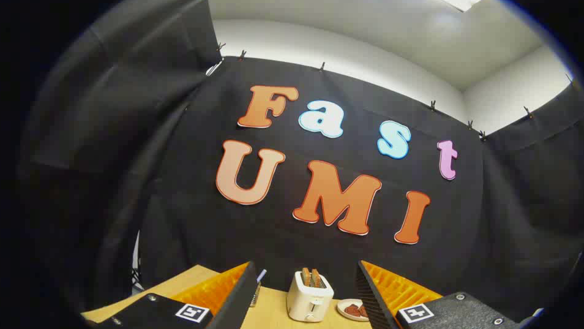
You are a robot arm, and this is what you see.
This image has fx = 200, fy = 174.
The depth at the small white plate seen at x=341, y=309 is 52.2cm.
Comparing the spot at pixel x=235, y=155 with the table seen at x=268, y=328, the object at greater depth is the spot at pixel x=235, y=155.
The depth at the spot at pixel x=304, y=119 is 94.6cm.
